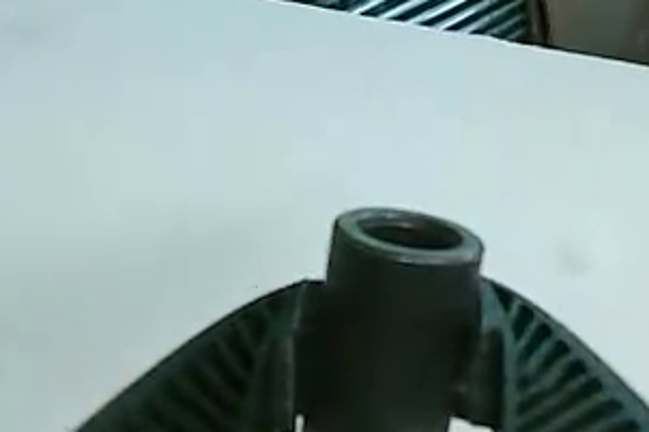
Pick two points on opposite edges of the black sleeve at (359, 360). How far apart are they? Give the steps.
True size ≈ 2.0 cm
Edge pixels: (300, 344), (457, 389)
Apparent size = √((457 − 300)² + (389 − 344)²) = 163 px
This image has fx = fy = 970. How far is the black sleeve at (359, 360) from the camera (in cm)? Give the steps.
Depth = focal length × true size ÷ apparent size = 970 × 2.0 ÷ 163 = 11.9 cm
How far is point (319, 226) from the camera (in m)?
0.375
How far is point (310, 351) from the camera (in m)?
0.121
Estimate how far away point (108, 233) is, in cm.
38.1
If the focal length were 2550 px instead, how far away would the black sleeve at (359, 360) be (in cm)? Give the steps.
Depth = focal length × true size ÷ apparent size = 2550 × 2.0 ÷ 163 = 31.3 cm
